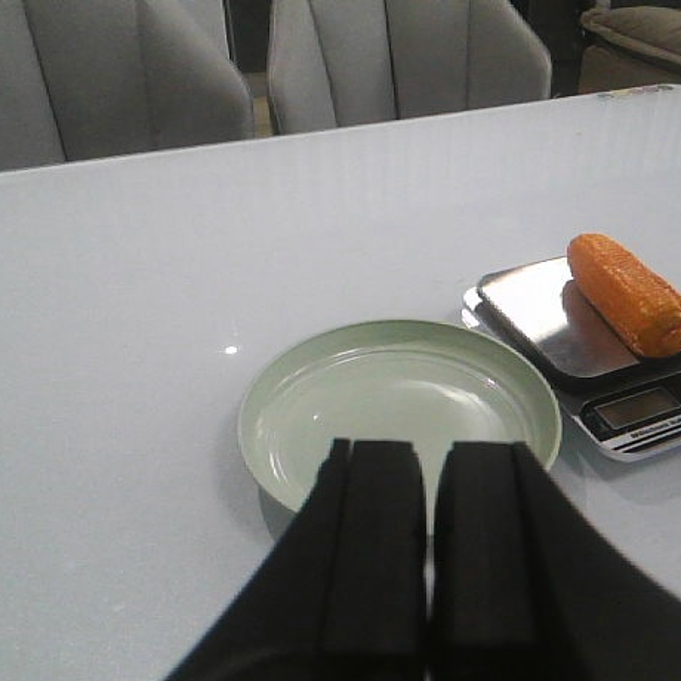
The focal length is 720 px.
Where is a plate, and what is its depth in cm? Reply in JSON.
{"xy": [433, 385], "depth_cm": 50.4}
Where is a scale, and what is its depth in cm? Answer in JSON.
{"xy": [640, 407], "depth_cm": 46.6}
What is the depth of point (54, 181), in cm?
78.2
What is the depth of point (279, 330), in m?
0.565
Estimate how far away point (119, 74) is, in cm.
103.9
